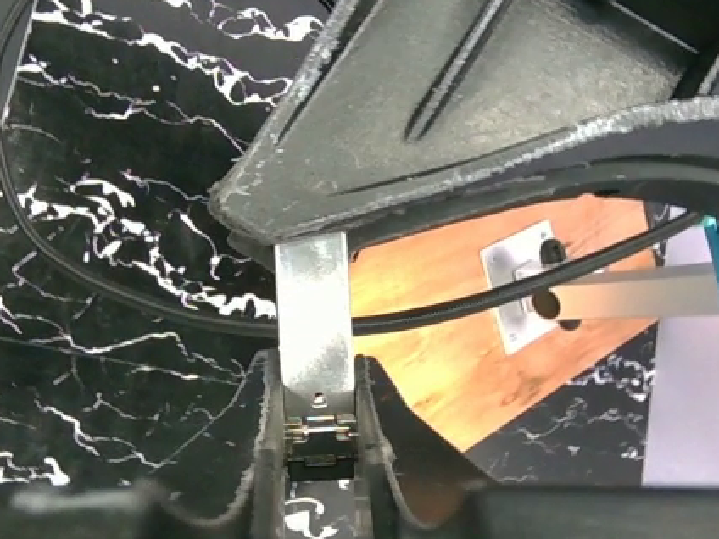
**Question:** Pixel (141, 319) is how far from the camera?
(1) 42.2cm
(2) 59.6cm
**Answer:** 1

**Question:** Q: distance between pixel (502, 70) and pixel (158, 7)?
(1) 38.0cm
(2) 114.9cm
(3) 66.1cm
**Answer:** 1

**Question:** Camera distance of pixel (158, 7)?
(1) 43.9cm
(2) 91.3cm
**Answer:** 1

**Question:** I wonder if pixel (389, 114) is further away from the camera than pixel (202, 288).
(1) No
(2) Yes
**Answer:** 1

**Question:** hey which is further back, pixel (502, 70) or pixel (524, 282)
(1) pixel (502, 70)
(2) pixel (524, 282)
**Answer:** 2

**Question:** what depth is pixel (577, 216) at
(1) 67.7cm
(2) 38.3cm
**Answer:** 1

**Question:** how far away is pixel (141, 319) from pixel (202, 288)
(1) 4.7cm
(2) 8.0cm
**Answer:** 1

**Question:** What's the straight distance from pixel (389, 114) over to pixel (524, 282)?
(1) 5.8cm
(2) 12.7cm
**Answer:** 2

